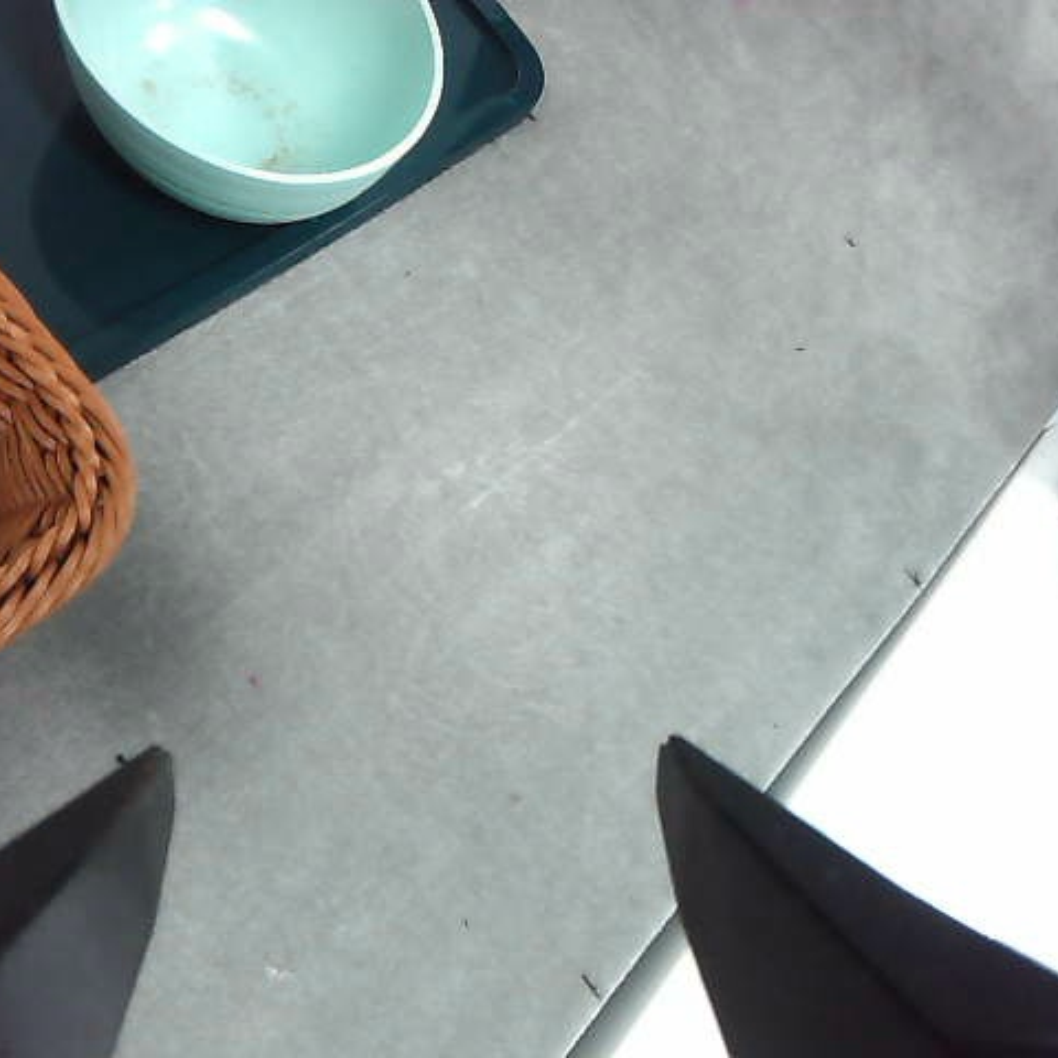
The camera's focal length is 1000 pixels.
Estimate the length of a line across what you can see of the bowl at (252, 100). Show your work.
True size ≈ 10.5 cm
Opposite edges: (89, 112), (435, 112)
Size in pixels = 435 - 89 = 346 px
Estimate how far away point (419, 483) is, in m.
0.34
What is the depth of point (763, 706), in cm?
36.8
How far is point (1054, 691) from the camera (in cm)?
42.5
